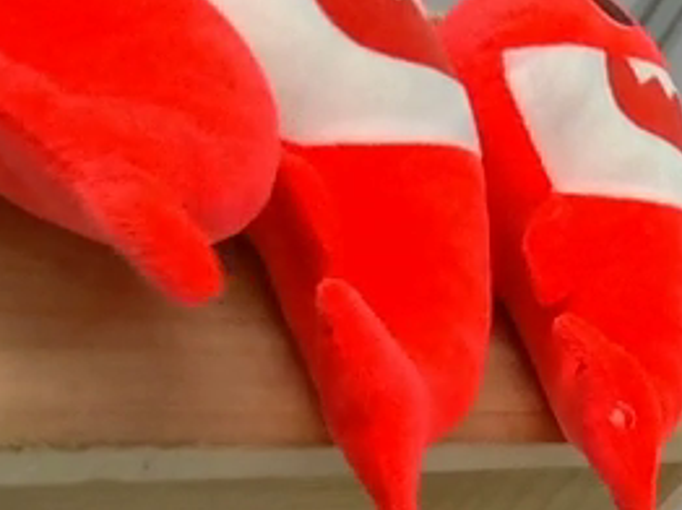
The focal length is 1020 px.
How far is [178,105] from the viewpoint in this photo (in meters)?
0.23

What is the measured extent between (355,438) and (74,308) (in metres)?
0.09

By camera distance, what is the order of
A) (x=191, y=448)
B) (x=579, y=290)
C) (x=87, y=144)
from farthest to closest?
(x=579, y=290)
(x=191, y=448)
(x=87, y=144)

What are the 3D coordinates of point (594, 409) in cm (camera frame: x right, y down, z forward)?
(7.3, 4.4, 28.7)

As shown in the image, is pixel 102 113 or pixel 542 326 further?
pixel 542 326

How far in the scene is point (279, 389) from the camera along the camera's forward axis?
30.3 cm

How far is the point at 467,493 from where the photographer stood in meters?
0.53

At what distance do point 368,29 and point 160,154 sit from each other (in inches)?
4.05

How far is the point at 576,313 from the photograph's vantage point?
1.045ft

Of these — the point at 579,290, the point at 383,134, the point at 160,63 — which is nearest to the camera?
the point at 160,63

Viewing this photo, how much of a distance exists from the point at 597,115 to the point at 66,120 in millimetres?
193

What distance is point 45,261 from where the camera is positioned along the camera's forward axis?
0.990ft

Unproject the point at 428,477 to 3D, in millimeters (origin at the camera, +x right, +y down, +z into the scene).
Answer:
(48, 123, 554)

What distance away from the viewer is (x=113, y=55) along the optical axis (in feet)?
0.78

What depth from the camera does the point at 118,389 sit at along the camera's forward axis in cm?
27.7

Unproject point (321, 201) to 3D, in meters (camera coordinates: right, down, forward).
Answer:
(-0.005, -0.014, 0.285)

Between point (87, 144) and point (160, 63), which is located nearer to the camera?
point (87, 144)

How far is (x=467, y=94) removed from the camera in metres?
0.35

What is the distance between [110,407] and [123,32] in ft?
0.31

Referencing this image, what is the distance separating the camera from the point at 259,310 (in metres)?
0.33

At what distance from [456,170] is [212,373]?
9.3 cm

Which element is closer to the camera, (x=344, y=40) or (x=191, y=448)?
(x=191, y=448)

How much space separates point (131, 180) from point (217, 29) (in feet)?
0.17
